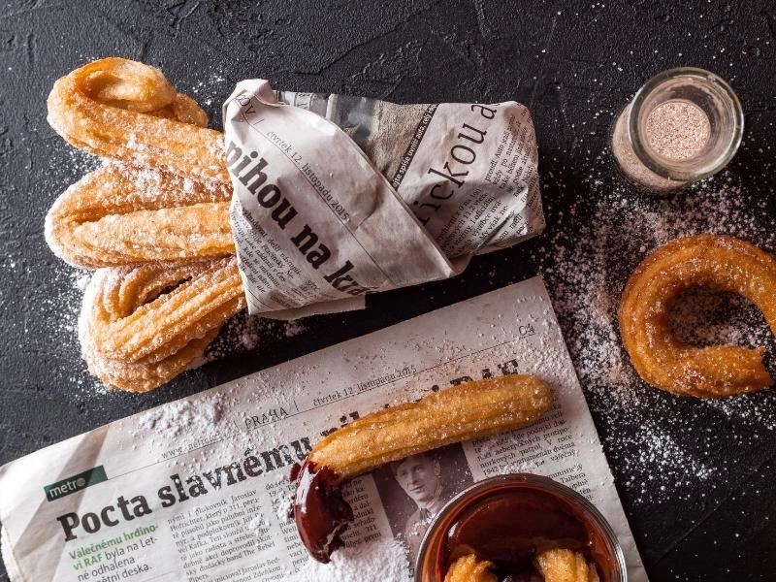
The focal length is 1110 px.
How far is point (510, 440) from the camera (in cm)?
59.7
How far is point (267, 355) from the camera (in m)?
0.608
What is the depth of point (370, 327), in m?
0.602
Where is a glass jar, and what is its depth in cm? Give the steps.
Pixel: (678, 130)
Edge pixels: (621, 170), (732, 90)
Size in pixels = √((732 - 621)² + (170 - 90)²) = 137 px
Physical size ≈ 6.9 cm
Depth = focal length · physical size / size in pixels = 1110 · 6.9 / 137 = 55.9 cm
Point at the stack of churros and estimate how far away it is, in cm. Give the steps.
Pixel: (145, 221)
Edge pixels: (121, 58), (165, 381)
Size in pixels = √((165 - 121)² + (381 - 58)²) = 326 px
Physical size ≈ 16.8 cm
Depth = focal length · physical size / size in pixels = 1110 · 16.8 / 326 = 57.2 cm
